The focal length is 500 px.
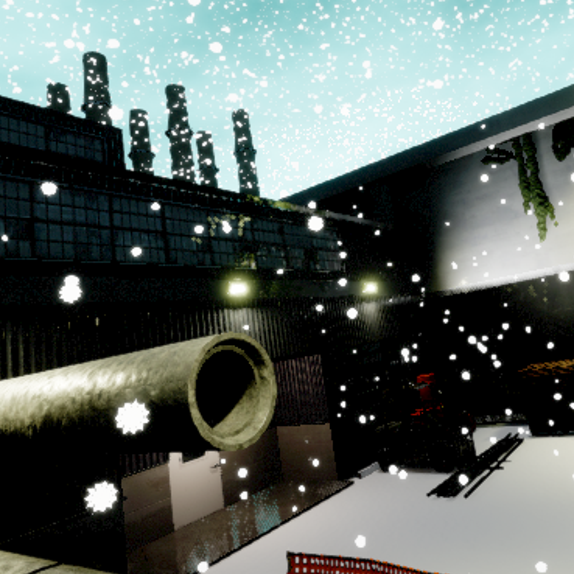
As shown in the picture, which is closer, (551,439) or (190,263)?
(190,263)

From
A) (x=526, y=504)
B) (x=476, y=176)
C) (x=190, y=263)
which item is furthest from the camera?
(x=476, y=176)

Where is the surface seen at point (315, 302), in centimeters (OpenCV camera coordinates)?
(88, 40, 1450)

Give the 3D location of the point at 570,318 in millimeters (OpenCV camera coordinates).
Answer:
(11841, 1291, 19534)

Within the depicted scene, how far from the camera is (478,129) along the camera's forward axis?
56.1ft

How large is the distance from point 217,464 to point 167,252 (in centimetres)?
581

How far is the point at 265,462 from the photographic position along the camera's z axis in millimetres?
14741

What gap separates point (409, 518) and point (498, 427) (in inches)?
323

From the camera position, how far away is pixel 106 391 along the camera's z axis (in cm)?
535

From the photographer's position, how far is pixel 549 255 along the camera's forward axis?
16.4 m

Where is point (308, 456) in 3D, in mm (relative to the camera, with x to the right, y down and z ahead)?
(710, 4701, 14489)

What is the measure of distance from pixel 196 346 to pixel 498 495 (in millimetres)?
8610

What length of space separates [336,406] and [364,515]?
12.3 ft

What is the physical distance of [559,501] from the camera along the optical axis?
9343 millimetres

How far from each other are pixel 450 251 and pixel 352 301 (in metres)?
5.61

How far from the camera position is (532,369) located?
47.8 ft

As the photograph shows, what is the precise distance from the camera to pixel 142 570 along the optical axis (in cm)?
1040

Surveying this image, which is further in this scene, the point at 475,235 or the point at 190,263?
the point at 475,235

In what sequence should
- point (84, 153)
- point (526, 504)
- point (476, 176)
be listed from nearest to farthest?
point (526, 504)
point (84, 153)
point (476, 176)

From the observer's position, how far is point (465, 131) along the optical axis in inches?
687

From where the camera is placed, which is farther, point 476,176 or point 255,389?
point 476,176

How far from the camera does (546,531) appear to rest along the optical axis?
27.0ft

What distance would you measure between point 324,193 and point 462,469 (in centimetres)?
1322
